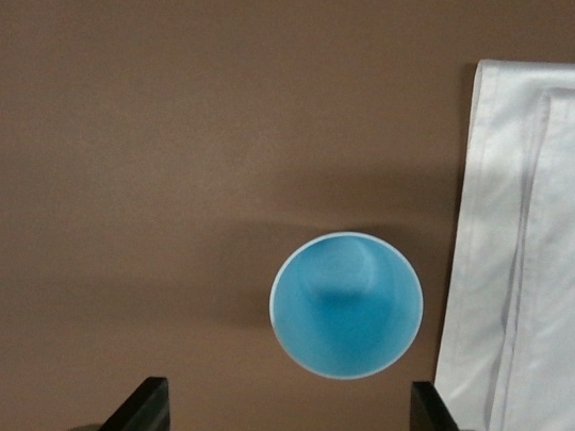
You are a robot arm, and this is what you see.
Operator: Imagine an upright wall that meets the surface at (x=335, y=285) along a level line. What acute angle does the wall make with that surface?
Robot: 90 degrees
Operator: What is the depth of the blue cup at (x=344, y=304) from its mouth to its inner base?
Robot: 7.7 centimeters
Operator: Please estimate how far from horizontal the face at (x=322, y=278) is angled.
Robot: 2 degrees
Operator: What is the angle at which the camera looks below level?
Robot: 84 degrees
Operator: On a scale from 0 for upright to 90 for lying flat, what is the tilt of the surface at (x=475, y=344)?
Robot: 89 degrees
